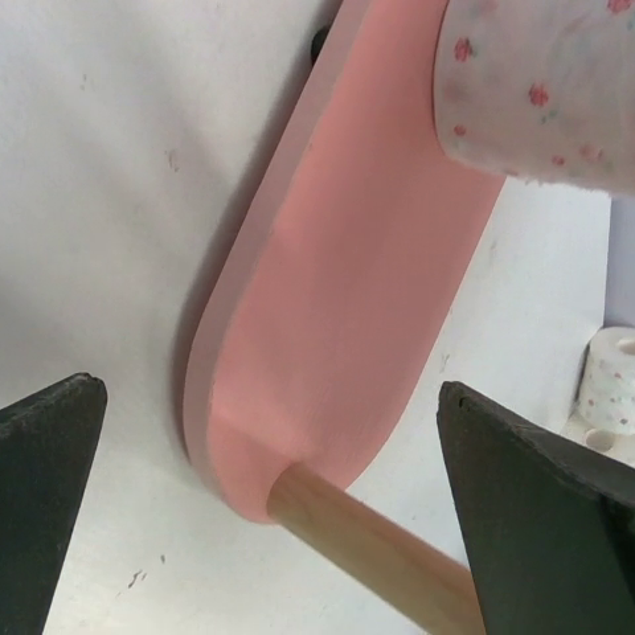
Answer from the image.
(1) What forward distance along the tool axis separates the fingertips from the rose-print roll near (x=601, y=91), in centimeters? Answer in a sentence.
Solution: Moving straight along its axis, the tool tip reaches the level of the rose-print roll near (x=601, y=91) after 12.8 centimeters.
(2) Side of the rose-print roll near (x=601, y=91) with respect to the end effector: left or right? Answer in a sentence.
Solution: Compared with the jaws, the rose-print roll near (x=601, y=91) is off to the right.
